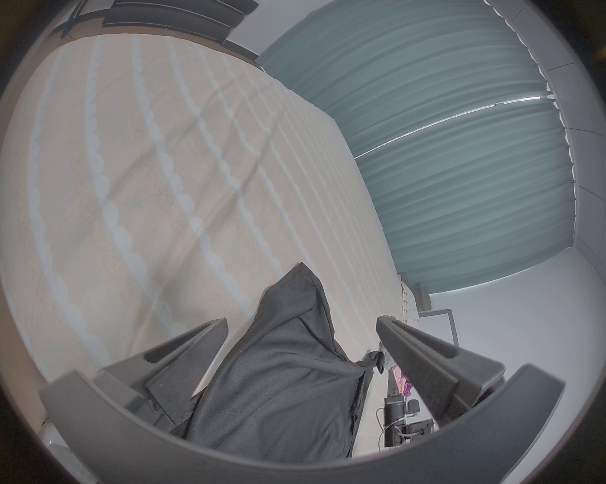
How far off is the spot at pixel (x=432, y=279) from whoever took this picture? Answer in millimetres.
1502 millimetres, roughly.
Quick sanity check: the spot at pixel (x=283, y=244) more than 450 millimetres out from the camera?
nope
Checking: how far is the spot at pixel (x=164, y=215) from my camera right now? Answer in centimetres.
13.5 centimetres, roughly.
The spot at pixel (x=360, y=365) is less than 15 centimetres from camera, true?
nope
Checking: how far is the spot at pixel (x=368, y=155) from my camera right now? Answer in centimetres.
Close to 128.1 centimetres.
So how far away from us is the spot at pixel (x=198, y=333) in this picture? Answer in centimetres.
Depth: 6.7 centimetres.
